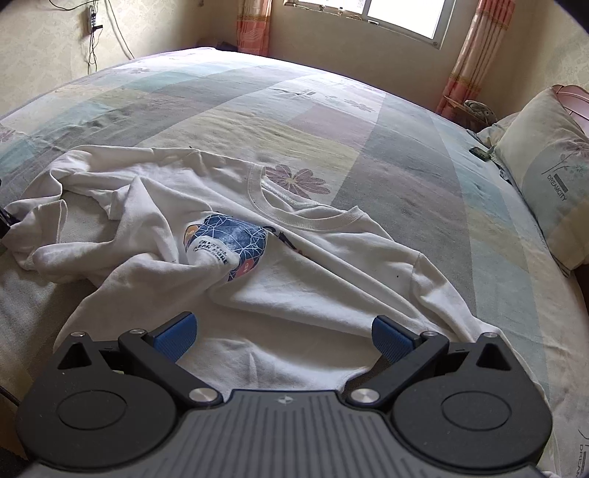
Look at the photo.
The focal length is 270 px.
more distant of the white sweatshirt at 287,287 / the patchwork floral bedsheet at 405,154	patchwork floral bedsheet
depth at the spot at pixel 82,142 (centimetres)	38.8
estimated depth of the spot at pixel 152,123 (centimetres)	46.1
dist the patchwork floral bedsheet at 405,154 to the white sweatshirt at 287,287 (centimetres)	47.4
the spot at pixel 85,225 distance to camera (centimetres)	27.0
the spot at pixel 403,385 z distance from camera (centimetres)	6.1
